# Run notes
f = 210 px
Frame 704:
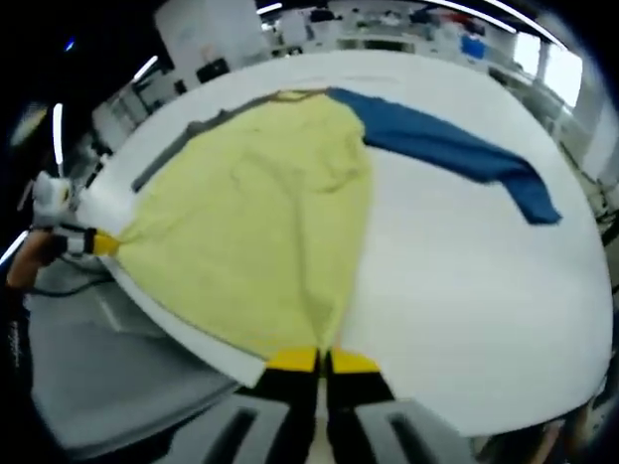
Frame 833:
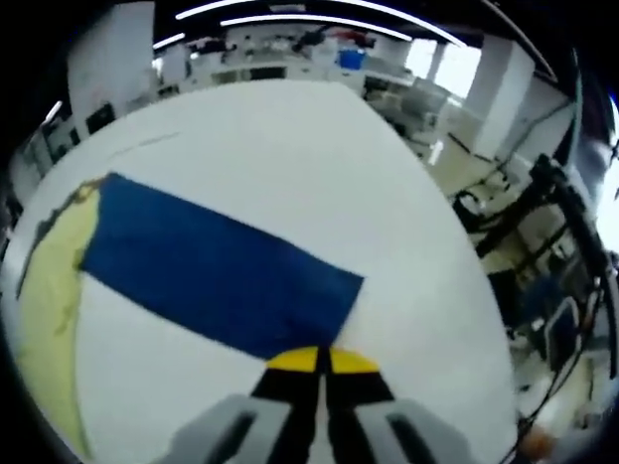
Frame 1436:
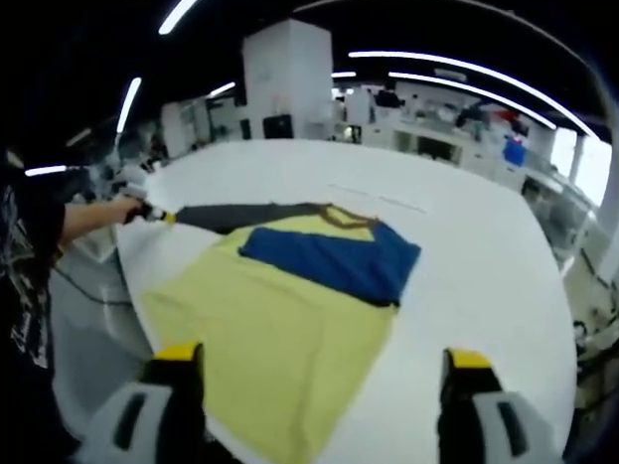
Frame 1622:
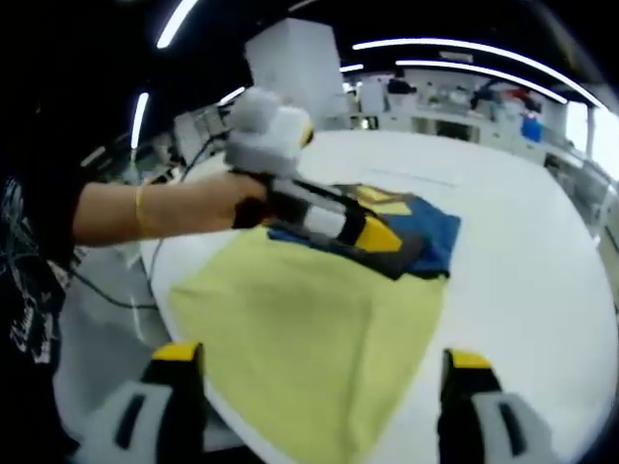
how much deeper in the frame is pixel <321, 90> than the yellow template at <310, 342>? 214.9 cm farther.
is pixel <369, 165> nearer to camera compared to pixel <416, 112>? yes
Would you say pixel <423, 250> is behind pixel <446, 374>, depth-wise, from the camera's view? yes
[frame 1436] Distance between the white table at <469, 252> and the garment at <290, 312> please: That's roughly 36.0 cm.
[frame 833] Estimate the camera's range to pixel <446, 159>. Depth: 222.6 cm.
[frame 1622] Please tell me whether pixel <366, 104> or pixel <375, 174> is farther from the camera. Pixel <366, 104> is deeper.
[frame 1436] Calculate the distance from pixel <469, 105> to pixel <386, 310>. Somewhere around 664.6 cm.
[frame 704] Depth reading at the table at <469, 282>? It's about 11.7 cm away.
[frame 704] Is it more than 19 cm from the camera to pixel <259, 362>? no
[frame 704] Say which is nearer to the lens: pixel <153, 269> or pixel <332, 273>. Pixel <332, 273> is nearer.
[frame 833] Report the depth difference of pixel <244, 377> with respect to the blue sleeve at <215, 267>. Close to -4.9 cm.
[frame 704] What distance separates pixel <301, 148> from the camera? It's 23.4 cm away.
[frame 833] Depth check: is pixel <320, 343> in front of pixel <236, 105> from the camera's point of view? yes
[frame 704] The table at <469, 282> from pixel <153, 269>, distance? ~29.2 cm
